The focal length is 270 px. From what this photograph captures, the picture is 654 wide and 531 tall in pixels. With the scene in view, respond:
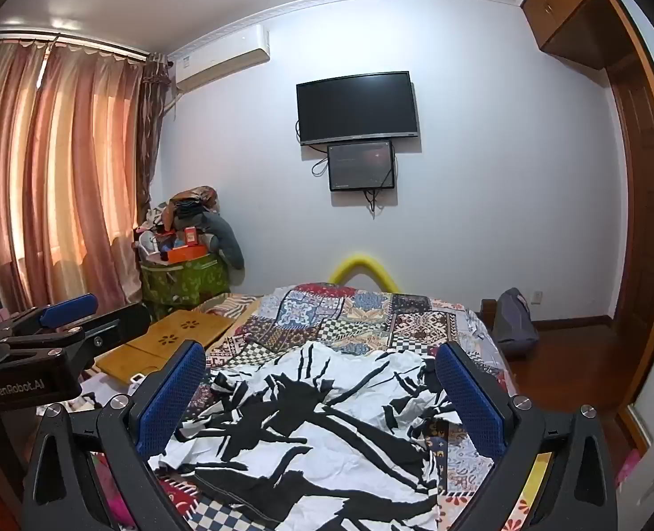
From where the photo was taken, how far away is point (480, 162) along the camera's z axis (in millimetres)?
1411

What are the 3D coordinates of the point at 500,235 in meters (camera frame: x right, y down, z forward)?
(1.094, -0.194, 1.484)

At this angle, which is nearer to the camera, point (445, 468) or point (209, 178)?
point (445, 468)

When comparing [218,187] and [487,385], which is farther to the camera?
[218,187]

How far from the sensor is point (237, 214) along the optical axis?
1916mm

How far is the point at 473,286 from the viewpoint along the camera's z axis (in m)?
1.605

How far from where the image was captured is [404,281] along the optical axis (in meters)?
1.720

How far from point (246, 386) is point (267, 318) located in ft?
1.693

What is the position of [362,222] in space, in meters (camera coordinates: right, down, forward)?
(0.224, -0.271, 1.700)

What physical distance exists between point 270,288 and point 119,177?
1478mm

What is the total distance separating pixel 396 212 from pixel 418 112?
660 millimetres

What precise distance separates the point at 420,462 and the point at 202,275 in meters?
1.734

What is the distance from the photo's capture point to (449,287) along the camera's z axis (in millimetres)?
1650

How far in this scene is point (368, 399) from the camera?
43.7cm

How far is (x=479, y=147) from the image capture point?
1.389 metres

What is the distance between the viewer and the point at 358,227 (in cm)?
171.2

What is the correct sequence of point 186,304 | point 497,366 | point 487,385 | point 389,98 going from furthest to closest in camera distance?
point 186,304, point 389,98, point 497,366, point 487,385

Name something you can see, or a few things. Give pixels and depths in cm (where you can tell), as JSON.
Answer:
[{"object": "black wall-mounted television", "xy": [357, 106], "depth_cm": 145.7}, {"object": "pink curtains", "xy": [61, 174]}]
